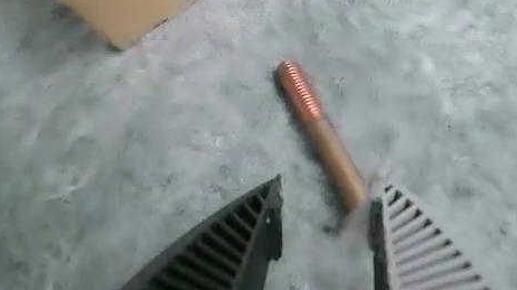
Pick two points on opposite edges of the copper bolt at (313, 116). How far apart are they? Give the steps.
True span ≈ 6.4 cm
Edges: (283, 61), (360, 204)
Span in the image = sqrt((360 - 283)^2 + (204 - 61)^2) = 162 px
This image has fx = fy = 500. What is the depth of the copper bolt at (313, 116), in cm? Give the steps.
Distance from the camera = focal length * true span / span in the image = 500 * 6.4 / 162 = 19.8 cm
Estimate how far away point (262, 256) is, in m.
0.113
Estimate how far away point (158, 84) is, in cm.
21.0
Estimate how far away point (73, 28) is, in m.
0.227
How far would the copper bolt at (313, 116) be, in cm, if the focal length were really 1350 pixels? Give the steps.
Distance from the camera = focal length * true span / span in the image = 1350 * 6.4 / 162 = 53.3 cm
